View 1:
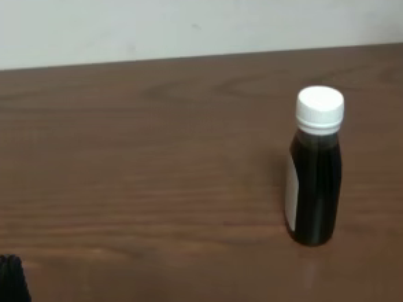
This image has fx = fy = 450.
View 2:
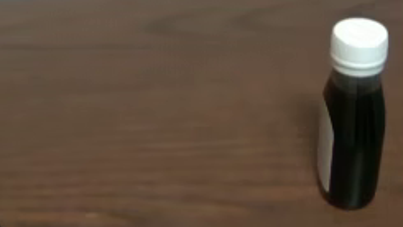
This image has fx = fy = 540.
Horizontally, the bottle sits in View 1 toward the right.
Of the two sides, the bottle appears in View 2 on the right.
